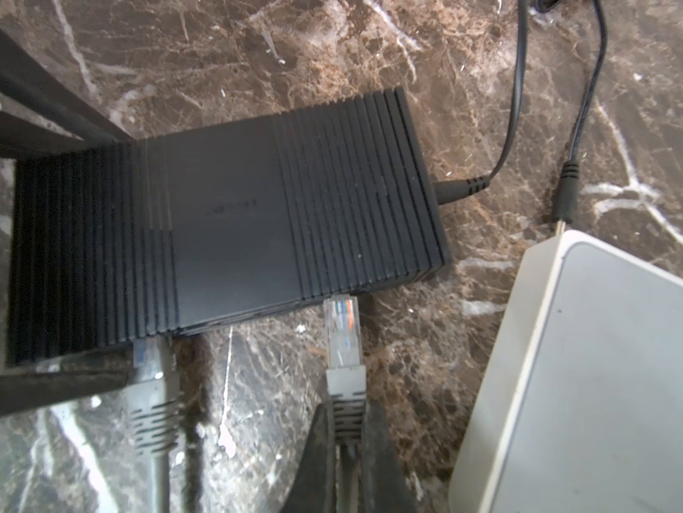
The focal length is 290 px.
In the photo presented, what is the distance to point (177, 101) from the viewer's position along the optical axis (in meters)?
0.138

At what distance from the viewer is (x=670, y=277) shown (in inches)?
3.74

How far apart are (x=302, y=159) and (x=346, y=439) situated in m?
0.088

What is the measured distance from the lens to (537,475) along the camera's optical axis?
83 millimetres

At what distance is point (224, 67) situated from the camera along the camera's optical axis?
14.2 centimetres

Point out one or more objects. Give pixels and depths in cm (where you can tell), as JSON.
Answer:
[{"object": "white box", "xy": [604, 377], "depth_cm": 8.8}, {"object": "switch", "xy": [229, 223], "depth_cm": 9.7}, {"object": "clear plug", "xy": [342, 328]}, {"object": "black power lead", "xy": [459, 191], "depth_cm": 11.3}]

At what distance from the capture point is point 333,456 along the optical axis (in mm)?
72

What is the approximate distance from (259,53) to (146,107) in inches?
2.34

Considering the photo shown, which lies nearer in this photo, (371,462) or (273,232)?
(371,462)

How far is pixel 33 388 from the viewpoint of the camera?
75 millimetres

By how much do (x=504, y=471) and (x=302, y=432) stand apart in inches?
2.62

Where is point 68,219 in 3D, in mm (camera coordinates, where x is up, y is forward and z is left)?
(12, 98, 91)

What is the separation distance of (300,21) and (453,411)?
0.603ft

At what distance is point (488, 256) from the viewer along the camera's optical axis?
12.0 centimetres

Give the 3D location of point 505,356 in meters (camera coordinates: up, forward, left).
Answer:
(-0.033, 0.101, -0.058)

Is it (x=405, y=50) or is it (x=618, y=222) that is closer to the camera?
(x=618, y=222)

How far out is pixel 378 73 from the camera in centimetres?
14.1
